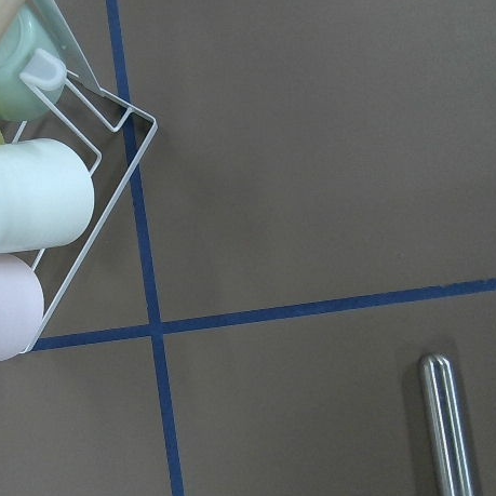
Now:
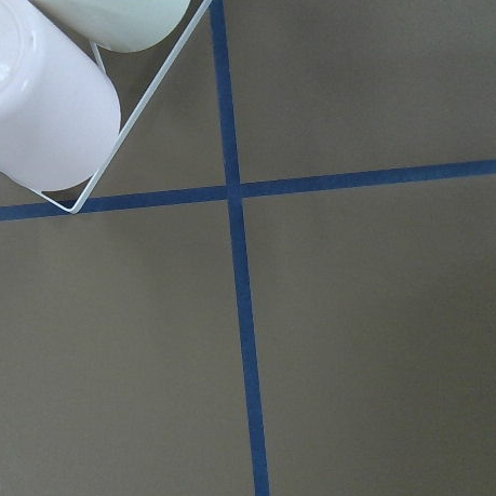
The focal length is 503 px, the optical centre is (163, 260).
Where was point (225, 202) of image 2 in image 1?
[149, 338]
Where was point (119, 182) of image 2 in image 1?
[62, 325]
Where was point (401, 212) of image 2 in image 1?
[293, 341]
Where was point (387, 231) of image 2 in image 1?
[282, 358]
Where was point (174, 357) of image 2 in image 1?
[113, 468]
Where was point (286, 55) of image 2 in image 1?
[193, 216]
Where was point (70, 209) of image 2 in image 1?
[23, 352]
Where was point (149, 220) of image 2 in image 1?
[88, 355]
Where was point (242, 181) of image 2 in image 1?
[162, 320]
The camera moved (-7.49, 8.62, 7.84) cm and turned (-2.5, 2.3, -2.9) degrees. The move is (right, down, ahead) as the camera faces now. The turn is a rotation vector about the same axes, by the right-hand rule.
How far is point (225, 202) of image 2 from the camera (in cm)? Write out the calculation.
Match in image 1: (149, 338)
Lens distortion: small
Without the rotation = (149, 338) rotated by (2.5, -2.3, 2.9) degrees = (126, 314)
Disparity in y = 314 − 202 = 112 px
Pixels from centre = 314 − 260 = 54 px
Depth = (focal length × move down − pixels from centre × move ahead) ÷ disparity = (503 × 8.62 − 54 × 7.84) ÷ 112 = (4335.86 − 423.36) ÷ 112 = 3912.5 ÷ 112 = 34.9 cm
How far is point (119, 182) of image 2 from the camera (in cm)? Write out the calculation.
Match in image 1: (62, 325)
Lens distortion: small
Without the rotation = (62, 325) rotated by (2.5, -2.3, 2.9) degrees = (39, 298)
Disparity in y = 298 − 182 = 116 px
Pixels from centre = 298 − 260 = 38 px
Depth = (focal length × move down − pixels from centre × move ahead) ÷ disparity = (503 × 8.62 − 38 × 7.84) ÷ 116 = (4335.86 − 297.92) ÷ 116 = 4037.94 ÷ 116 = 34.8 cm
